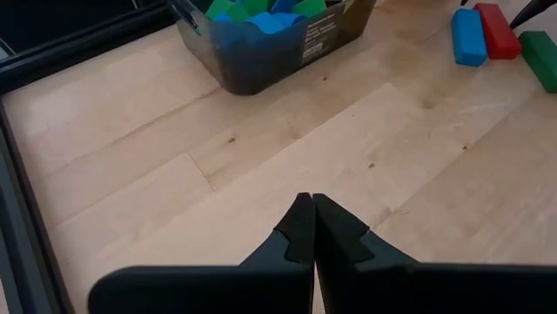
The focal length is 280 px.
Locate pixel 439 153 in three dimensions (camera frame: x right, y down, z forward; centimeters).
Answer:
(13.3, -0.6, 23.7)

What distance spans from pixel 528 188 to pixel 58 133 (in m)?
0.396

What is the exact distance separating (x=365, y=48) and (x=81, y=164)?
29.2 cm

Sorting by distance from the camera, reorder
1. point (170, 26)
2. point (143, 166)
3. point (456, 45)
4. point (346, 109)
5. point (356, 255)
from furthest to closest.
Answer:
point (170, 26), point (456, 45), point (346, 109), point (143, 166), point (356, 255)

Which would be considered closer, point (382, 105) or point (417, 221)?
point (417, 221)

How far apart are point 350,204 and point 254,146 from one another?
0.091 metres

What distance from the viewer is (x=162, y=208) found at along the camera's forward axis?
21.2 cm

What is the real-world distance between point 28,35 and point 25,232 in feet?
0.770

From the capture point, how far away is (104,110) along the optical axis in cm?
25.9

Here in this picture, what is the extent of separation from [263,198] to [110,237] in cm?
11.3

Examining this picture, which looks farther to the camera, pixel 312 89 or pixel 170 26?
pixel 170 26

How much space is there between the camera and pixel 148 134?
24.5cm

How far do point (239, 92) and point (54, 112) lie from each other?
17.3cm

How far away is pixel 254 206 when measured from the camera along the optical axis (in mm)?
213

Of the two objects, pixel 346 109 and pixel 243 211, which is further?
pixel 346 109

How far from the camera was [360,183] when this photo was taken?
0.223 metres

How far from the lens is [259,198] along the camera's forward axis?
21.7 cm

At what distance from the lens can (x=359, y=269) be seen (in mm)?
56

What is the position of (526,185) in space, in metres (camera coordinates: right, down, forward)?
(0.196, 0.020, 0.222)

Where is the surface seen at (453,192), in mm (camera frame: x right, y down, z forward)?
(135, 25, 219)

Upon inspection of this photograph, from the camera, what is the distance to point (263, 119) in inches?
10.01

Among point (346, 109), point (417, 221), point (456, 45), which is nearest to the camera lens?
point (417, 221)

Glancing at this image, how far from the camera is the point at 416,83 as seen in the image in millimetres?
276
